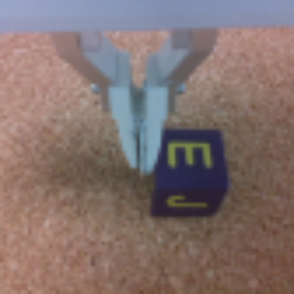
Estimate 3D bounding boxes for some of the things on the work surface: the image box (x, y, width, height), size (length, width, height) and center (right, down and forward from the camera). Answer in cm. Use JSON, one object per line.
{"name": "purple letter cube", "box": [150, 130, 78, 87], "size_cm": [3.4, 3.0, 4.4], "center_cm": [1.9, 1.6, 18.9]}

